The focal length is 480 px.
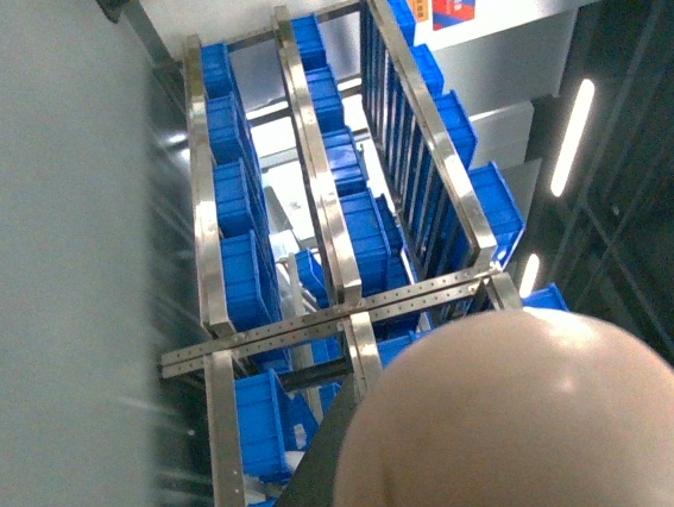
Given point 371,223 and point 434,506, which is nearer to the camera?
point 434,506

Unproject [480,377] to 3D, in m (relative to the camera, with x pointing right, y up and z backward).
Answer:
(0.024, -0.021, -0.080)

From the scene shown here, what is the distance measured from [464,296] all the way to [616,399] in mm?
1843

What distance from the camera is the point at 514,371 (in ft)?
0.258

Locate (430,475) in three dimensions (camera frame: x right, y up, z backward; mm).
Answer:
(15, -35, -73)

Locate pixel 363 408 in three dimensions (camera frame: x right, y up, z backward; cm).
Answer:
(0.5, -3.1, -9.5)

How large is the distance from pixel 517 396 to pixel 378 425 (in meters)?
0.025

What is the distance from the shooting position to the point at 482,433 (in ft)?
0.240

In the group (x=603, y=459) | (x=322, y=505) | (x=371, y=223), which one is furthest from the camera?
(x=371, y=223)

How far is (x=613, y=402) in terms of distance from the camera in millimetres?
73

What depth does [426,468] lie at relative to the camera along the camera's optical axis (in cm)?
7.4

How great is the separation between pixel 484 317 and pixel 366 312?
1724mm

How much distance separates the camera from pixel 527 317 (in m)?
0.090

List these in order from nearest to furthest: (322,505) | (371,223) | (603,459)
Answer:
(603,459)
(322,505)
(371,223)

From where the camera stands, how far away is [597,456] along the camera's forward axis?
68mm

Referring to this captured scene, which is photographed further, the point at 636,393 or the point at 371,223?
the point at 371,223

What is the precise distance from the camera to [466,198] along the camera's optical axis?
1911mm

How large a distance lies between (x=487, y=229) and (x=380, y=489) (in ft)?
6.022

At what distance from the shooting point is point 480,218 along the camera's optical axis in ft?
6.072

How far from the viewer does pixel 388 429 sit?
8.3 cm

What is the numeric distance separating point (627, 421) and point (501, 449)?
2.0cm

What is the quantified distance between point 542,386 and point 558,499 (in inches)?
0.67

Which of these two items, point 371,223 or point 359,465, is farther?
point 371,223
